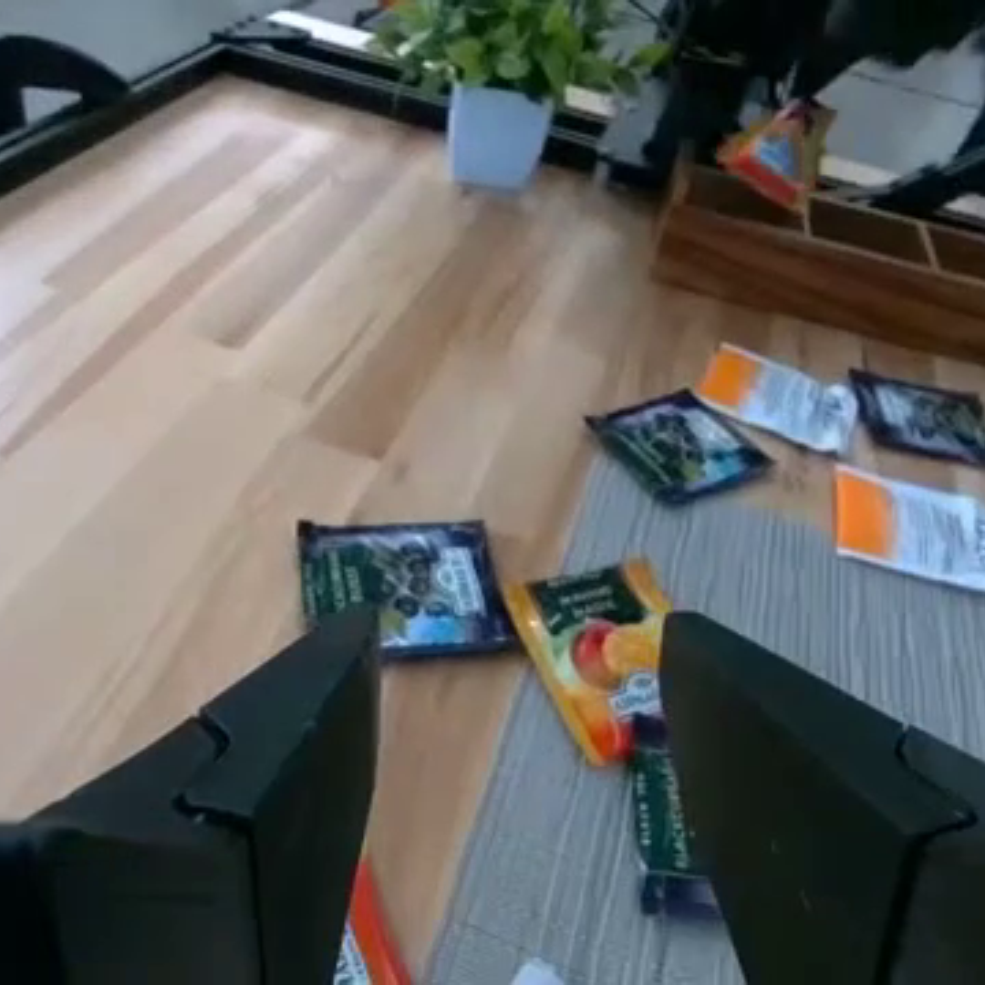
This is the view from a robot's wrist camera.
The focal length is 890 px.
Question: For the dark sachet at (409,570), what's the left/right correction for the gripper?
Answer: 0.030 m to the left.

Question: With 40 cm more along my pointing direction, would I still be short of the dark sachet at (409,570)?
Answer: No.

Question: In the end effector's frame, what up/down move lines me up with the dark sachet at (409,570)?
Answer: 0.085 m down.

